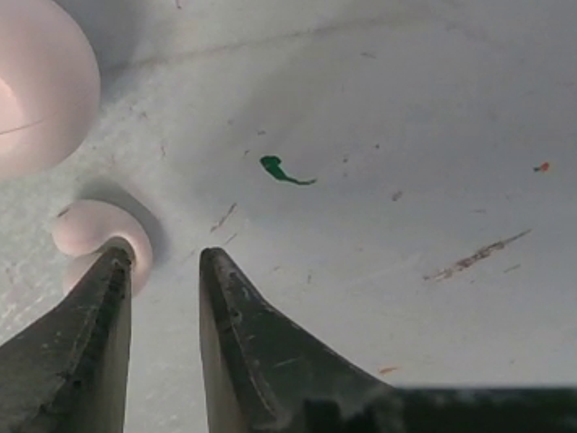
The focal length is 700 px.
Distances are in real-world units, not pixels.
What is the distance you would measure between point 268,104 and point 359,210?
32 mm

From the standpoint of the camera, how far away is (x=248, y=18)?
13.4 centimetres

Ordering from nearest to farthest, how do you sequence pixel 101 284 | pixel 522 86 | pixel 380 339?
pixel 101 284 → pixel 522 86 → pixel 380 339

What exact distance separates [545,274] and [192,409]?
100 mm

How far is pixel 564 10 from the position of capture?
0.430ft

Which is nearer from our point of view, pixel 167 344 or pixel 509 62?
pixel 509 62

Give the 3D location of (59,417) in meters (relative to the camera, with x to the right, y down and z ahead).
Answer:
(-0.025, 0.022, 0.075)

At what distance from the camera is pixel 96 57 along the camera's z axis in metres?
0.140

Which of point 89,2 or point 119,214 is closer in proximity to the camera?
point 89,2

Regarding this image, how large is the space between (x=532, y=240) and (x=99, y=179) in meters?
0.096

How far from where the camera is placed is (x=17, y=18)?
11.8 cm

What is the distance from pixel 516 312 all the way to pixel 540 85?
0.185 feet

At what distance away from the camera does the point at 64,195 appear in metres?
0.161

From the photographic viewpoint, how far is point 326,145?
14.9 cm

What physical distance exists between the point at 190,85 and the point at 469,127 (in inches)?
2.21

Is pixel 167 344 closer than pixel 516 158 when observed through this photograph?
No

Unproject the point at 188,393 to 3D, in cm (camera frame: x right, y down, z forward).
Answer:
(-2.9, 5.0, 19.8)

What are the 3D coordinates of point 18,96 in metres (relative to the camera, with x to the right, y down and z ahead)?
(-0.049, -0.022, 0.120)

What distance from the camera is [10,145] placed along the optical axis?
126 mm

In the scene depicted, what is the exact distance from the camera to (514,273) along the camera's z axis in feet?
0.542

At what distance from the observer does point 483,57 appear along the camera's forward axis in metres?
0.137

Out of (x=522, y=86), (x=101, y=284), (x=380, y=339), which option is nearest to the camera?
(x=101, y=284)

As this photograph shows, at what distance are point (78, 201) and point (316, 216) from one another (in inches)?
2.18
